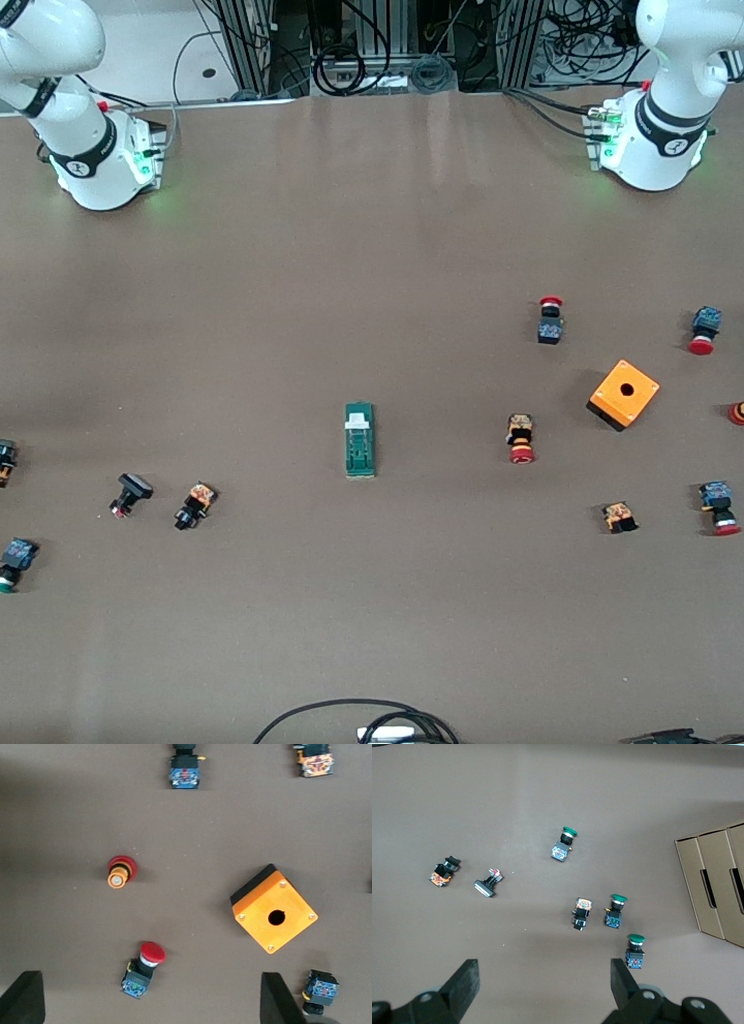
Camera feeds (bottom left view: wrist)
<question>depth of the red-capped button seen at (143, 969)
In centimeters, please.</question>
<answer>about 52.8 centimeters</answer>
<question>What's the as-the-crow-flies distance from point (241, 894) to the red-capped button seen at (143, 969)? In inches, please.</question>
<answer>about 6.8 inches</answer>
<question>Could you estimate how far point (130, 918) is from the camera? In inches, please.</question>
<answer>about 20.9 inches</answer>
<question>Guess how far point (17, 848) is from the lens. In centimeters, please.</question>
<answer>about 49.4 centimeters</answer>
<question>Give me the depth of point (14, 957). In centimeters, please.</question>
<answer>about 55.5 centimeters</answer>
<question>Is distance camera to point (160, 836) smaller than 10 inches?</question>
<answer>nope</answer>
